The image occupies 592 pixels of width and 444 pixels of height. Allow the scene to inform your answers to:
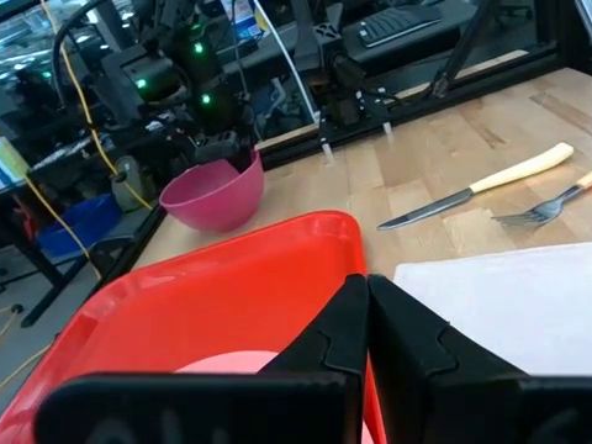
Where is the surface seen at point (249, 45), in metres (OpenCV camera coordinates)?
(-0.115, -0.449, 1.028)

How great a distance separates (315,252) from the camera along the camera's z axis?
44.0 cm

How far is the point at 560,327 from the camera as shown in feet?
0.81

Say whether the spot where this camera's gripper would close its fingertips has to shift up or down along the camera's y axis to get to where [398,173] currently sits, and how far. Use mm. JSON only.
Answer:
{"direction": "up", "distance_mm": 84}

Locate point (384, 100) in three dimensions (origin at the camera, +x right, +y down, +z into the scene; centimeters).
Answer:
(15.0, -20.6, 66.9)

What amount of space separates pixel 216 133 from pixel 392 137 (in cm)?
27.0

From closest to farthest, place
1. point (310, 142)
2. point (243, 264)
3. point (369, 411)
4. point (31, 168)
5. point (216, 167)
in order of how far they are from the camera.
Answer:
point (369, 411)
point (243, 264)
point (216, 167)
point (310, 142)
point (31, 168)

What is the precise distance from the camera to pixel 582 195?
1.134ft

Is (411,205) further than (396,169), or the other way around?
(396,169)

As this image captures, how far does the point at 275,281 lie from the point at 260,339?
78 mm

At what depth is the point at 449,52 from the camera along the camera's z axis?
882 millimetres

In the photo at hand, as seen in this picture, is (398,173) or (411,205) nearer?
(411,205)

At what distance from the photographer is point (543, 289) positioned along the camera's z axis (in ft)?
0.91

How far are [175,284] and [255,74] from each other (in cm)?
63.2

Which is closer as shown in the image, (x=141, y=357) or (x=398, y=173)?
(x=141, y=357)

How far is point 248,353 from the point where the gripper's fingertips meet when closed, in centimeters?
23.4

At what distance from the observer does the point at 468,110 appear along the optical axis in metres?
0.59

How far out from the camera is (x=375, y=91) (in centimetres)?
66.8

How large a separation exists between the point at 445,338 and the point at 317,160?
1.981 feet

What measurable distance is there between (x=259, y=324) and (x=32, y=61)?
3.67 m

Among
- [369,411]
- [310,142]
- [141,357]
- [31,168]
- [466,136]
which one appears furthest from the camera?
[31,168]

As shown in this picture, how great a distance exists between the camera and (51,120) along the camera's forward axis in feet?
10.85

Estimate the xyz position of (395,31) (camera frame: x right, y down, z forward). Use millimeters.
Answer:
(228, -437, 899)

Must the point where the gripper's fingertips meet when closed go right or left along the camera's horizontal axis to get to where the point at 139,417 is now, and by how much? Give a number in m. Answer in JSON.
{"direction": "left", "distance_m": 0.033}

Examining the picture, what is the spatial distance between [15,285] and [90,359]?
307.3 cm

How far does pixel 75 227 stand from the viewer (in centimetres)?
289.3

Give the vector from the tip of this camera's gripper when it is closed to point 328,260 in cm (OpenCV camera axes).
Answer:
(1.5, 2.1, 30.9)
